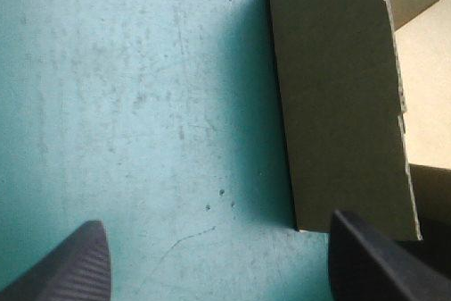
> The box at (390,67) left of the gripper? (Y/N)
N.
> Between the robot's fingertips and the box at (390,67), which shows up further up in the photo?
The box at (390,67).
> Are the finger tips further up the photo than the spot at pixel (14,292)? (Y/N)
Y.
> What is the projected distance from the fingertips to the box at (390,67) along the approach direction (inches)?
Around 3.8 inches.
